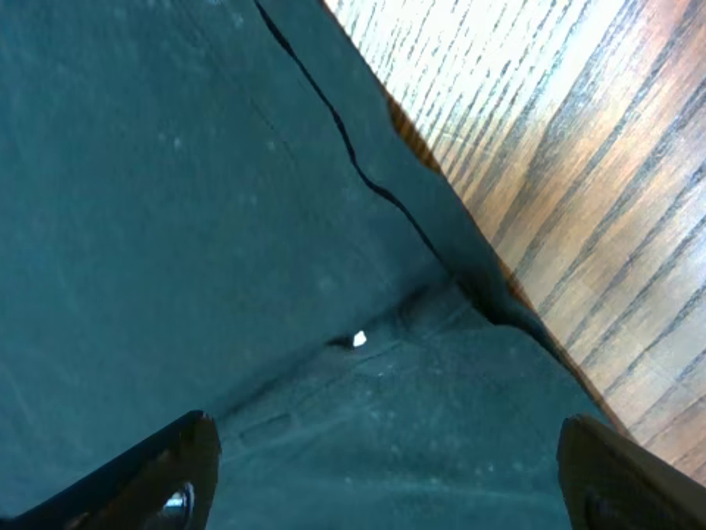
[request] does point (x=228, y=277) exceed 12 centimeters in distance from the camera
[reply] Yes
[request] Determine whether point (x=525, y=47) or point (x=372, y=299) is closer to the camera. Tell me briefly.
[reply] Point (x=525, y=47), it seems.
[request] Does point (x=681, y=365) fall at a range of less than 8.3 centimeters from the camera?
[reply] No
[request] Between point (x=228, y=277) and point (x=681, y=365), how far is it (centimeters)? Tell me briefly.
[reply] ~15.3 centimeters
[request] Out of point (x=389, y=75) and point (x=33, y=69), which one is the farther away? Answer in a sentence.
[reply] Point (x=33, y=69) is further away.
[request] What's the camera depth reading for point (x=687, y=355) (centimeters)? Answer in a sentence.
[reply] It's about 12.6 centimeters away.
